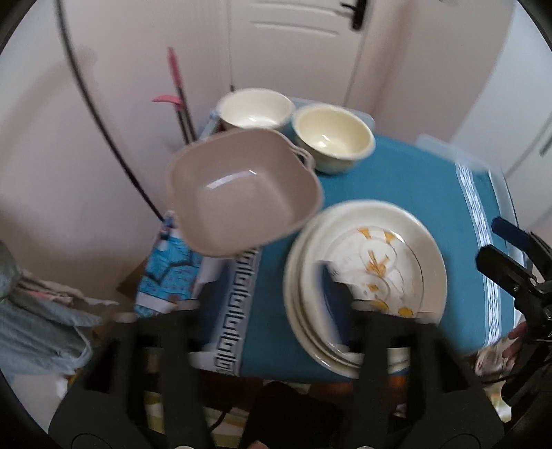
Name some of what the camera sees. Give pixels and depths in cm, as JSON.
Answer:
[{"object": "square bowl", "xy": [242, 193], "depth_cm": 28.7}]

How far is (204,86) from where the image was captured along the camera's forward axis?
96.7 centimetres

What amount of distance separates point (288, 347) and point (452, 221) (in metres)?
0.37

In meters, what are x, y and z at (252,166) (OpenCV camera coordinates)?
(-0.033, -0.077, 0.300)

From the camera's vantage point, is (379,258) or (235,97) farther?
(235,97)

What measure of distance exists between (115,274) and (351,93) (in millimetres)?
1566

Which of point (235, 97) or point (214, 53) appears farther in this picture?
point (214, 53)

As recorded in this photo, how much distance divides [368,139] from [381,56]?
1.02m

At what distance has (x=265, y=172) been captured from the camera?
11.65 inches

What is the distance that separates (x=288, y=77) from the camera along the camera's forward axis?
3.606ft

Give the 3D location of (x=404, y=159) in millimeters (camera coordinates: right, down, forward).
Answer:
(264, -123, 364)

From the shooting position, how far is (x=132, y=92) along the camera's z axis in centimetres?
52.9

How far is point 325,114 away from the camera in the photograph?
1.029 feet

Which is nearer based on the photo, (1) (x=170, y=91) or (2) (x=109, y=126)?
(2) (x=109, y=126)

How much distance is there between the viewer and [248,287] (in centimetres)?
23.0

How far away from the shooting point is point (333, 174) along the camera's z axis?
1.043 feet

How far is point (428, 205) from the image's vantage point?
313mm

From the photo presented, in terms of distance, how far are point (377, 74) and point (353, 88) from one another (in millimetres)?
187
